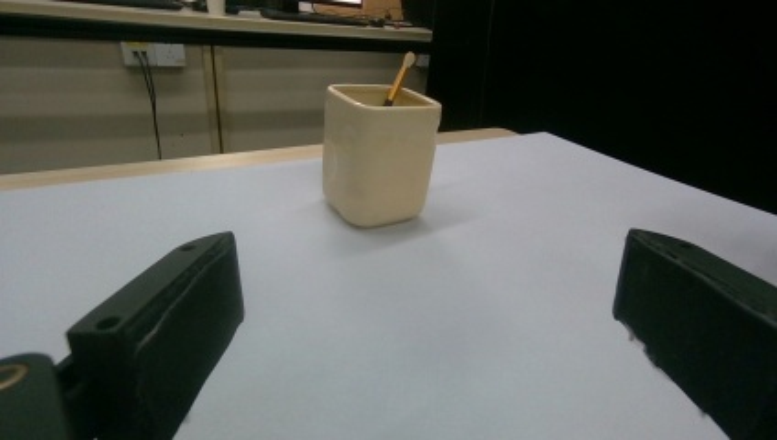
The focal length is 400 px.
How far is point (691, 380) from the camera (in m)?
0.072
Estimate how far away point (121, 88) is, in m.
1.195
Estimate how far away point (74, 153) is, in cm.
119.0
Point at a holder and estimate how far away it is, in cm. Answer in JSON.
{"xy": [382, 154], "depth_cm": 31.3}
